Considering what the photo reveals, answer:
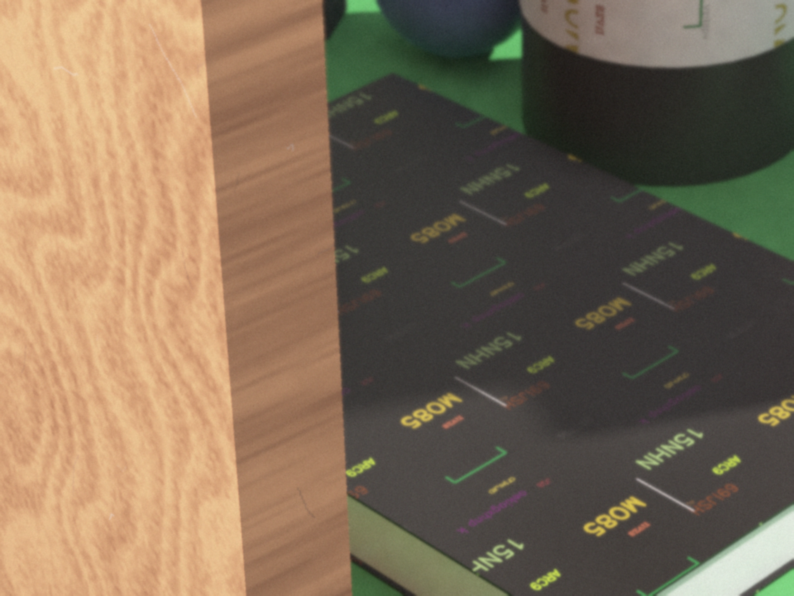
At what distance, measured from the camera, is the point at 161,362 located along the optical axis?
0.421 m

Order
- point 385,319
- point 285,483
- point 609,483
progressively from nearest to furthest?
point 285,483 < point 609,483 < point 385,319

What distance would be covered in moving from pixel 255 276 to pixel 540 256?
351 millimetres

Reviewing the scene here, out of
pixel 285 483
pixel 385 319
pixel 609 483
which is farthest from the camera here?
pixel 385 319

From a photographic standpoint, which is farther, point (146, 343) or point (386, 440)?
point (386, 440)

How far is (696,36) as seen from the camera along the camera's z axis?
790 millimetres

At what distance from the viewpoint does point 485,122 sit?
811 mm

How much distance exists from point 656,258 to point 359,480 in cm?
12.5

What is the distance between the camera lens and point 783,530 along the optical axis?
0.656 meters

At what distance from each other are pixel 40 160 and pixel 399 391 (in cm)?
27.3

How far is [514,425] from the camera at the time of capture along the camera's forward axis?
0.680 m

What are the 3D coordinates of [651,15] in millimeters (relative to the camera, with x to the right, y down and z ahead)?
(72, -80, 787)

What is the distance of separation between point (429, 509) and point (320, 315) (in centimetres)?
24.5

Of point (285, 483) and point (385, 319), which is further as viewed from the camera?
point (385, 319)

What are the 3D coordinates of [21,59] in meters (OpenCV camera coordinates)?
(-0.058, -0.037, 0.423)

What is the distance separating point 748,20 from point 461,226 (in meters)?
0.107

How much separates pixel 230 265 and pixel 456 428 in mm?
288

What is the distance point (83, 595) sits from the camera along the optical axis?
18.85 inches

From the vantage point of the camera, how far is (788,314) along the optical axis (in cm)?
71.8

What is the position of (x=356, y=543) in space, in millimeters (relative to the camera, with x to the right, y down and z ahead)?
(-10, 59, 667)

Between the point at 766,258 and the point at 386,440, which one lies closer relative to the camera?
the point at 386,440

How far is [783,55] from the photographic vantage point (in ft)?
2.653

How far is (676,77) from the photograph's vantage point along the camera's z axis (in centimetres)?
79.7
